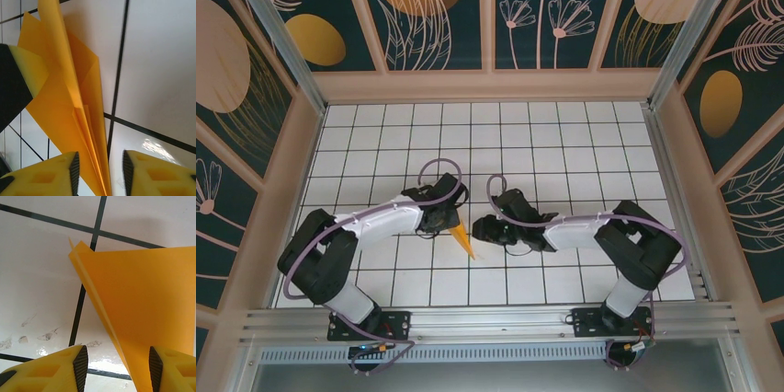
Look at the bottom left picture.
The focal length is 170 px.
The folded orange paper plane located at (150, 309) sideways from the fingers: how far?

Best guess: 2.2 cm to the right.

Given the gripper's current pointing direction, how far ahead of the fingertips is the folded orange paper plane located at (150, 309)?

Estimated 3.0 cm.

